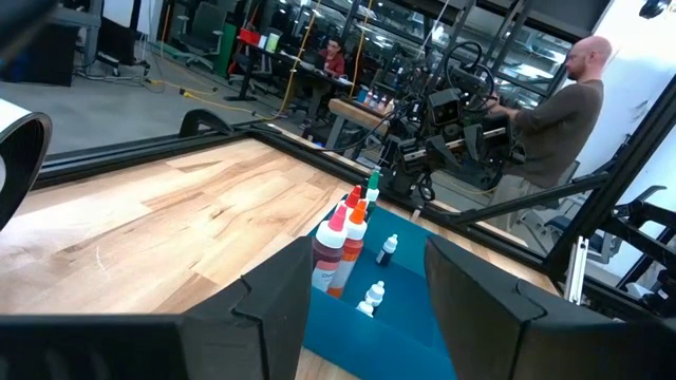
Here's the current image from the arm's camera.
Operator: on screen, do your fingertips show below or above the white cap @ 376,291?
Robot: above
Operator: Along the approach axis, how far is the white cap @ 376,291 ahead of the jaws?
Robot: 18.9 centimeters
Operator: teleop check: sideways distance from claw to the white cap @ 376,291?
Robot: right by 2.5 centimeters
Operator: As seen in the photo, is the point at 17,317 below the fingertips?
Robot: yes
